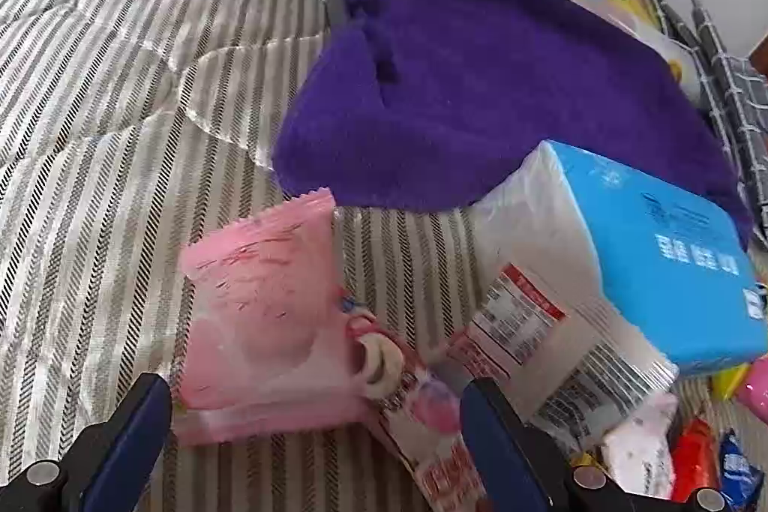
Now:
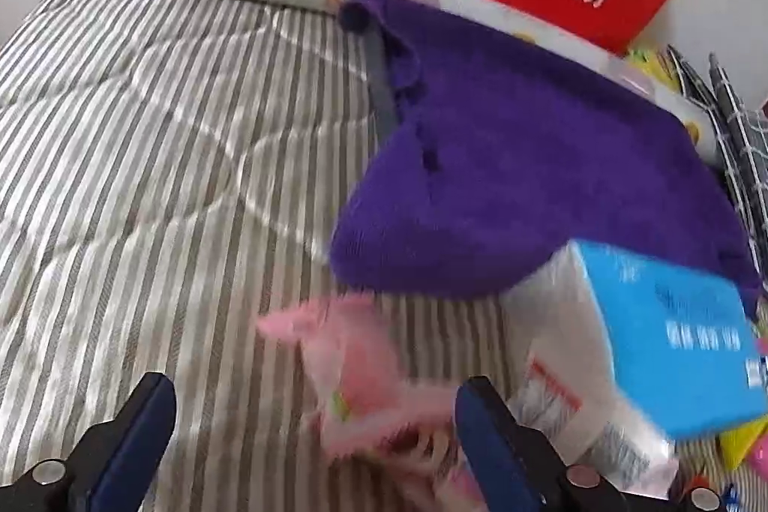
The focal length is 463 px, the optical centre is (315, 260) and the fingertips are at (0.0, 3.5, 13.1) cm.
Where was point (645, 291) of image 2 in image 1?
[631, 198]
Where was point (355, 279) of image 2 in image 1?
[302, 183]
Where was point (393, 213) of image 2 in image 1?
[343, 117]
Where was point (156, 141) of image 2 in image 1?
[96, 60]
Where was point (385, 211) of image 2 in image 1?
[334, 115]
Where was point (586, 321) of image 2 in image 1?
[566, 226]
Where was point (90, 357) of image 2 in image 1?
[12, 277]
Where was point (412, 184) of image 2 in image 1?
[364, 88]
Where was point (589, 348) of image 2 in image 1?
[571, 255]
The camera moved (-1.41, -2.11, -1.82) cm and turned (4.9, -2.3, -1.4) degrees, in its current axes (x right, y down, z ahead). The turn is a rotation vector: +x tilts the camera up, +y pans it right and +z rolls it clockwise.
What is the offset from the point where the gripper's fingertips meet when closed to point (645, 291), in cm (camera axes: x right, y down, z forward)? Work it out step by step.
In image 1: (631, 198)
Lens distortion: too large to triangulate
Estimated depth ~ 15.5 cm
Right of the camera ~ 13.6 cm
Down from the camera ~ 1.3 cm
Offset = (right, down, depth) - fingertips = (13.6, 1.3, 15.5) - (0.0, 3.5, 13.1) = (13.6, -2.2, 2.4) cm
Is that point where the fingertips would close? no
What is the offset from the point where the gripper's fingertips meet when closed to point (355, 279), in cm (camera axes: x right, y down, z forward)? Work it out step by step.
In image 1: (302, 183)
Lens distortion: small
Without the rotation = (302, 183) rotated by (-4.9, 2.3, 1.4) degrees = (322, 223)
Parallax in y = 223 - 279 = -56 px
Pixels from centre = 223 - 260 = -37 px
Depth = (focal length * move down - pixels from centre * move ahead) / parallax = (463 * (-2.11) - (-37) * (-1.82)) / (-56) = (-976.93 - 67.34) / (-56) = -1044.27 / (-56) = 18.6 cm
Right of the camera = (x - centre x) * depth / focal length = (355 - 315) * 18.6 / 463 = 1.6 cm
Down from the camera = (y - centre y) * depth / focal length = (279 - 260) * 18.6 / 463 = 0.8 cm
Offset = (right, down, depth) - fingertips = (1.6, 0.8, 18.6) - (0.0, 3.5, 13.1) = (1.6, -2.7, 5.5) cm
Is that point where the fingertips would close? no
